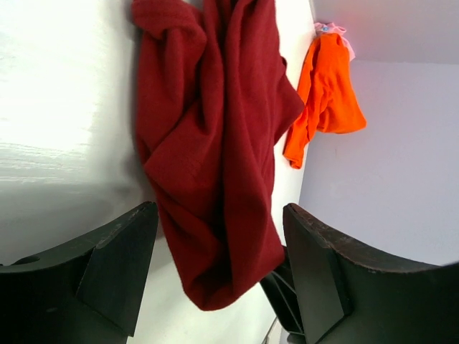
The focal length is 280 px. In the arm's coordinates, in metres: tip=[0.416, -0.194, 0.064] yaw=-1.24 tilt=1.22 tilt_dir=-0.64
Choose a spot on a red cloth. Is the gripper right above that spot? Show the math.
Red cloth: at (217, 99)
Going straight down, the gripper lands at: (183, 199)
Error right in the picture ≈ 0.025 m
Error up in the picture ≈ 0.053 m
Picture right, in the arm's axes = (cos(yaw), sin(yaw)) = (cos(-1.24), sin(-1.24)) = (0.325, -0.946)
Picture up, in the arm's axes = (-sin(yaw), cos(yaw)) = (0.946, 0.325)
Move = error right × picture right + error up × picture up = 0.025 × (0.325, -0.946) + 0.053 × (0.946, 0.325) = (0.058, -0.006) m
New position = tip + move = (0.416, -0.194) + (0.058, -0.006) = (0.474, -0.200) m
Distance to move = √(0.058² + (-0.006)²) = 0.058 m
Lined up (within 0.02 m)? 0.058 ≥ 0.02, so no
